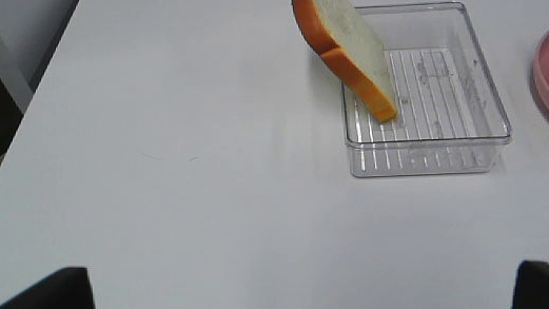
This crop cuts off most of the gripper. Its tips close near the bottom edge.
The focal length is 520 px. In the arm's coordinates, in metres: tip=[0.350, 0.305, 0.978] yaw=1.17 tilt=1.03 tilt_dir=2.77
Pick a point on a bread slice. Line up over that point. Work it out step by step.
Bread slice: at (336, 31)
Where the gripper would land: below the picture
Gap right in the picture ≈ 0.025 m
Gap up in the picture ≈ 0.309 m
Picture right, in the arm's axes = (cos(yaw), sin(yaw)) = (cos(1.17), sin(1.17)) = (0.390, 0.921)
Picture up, in the arm's axes = (-sin(yaw), cos(yaw)) = (-0.921, 0.390)
Move = gap right · picture right + gap up · picture up = 0.025 · (0.390, 0.921) + 0.309 · (-0.921, 0.390) = (-0.275, 0.144) m
Target = tip + move = (0.350, 0.305) + (-0.275, 0.144) = (0.075, 0.449) m
Length of the move = √((-0.275)² + 0.144²) = 0.310 m
Lined up before the move (within 0.02 m)? 0.310 ≥ 0.02, so no
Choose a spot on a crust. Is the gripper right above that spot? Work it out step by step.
Crust: at (312, 29)
Where the gripper would land: below the picture
Gap right in the picture ≈ 0.005 m
Gap up in the picture ≈ 0.295 m
Picture right, in the arm's axes = (cos(yaw), sin(yaw)) = (cos(1.17), sin(1.17)) = (0.390, 0.921)
Picture up, in the arm's axes = (-sin(yaw), cos(yaw)) = (-0.921, 0.390)
Move = gap right · picture right + gap up · picture up = 0.005 · (0.390, 0.921) + 0.295 · (-0.921, 0.390) = (-0.270, 0.120) m
Target = tip + move = (0.350, 0.305) + (-0.270, 0.120) = (0.080, 0.425) m
Length of the move = √((-0.270)² + 0.120²) = 0.295 m
Lined up (within 0.02 m)? 0.295 ≥ 0.02, so no
